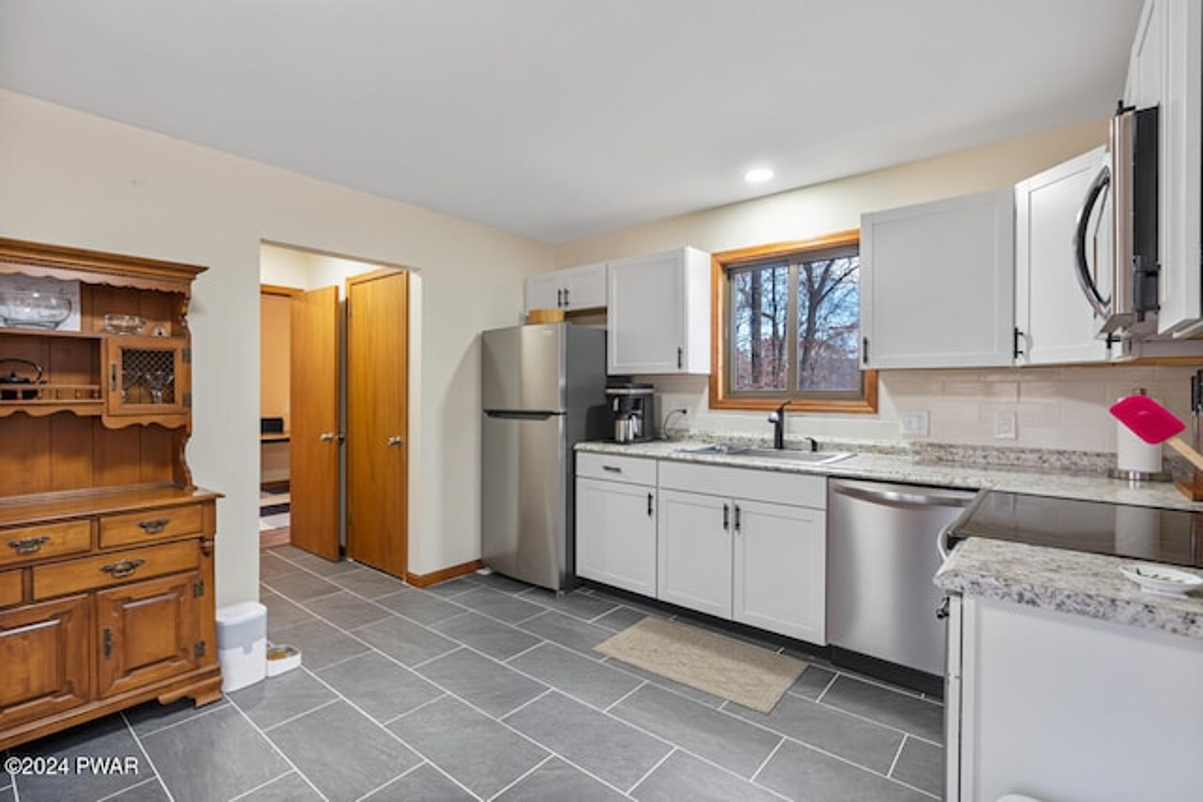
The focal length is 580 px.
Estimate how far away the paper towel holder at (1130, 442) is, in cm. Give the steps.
Opposite edges: (1135, 389), (1145, 481)
Physical size ≈ 36.8 cm
Size in pixels = √((1145 − 1135)² + (481 − 389)²) = 93 px
Distance = focal length × physical size ÷ size in pixels = 580 × 36.8 ÷ 93 = 229.5 cm
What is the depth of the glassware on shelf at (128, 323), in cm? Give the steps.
Opposite edges: (104, 323), (146, 325)
Physical size ≈ 17.9 cm
Size in pixels = √((146 − 104)² + (325 − 323)²) = 42 px
Distance = focal length × physical size ÷ size in pixels = 580 × 17.9 ÷ 42 = 247.2 cm
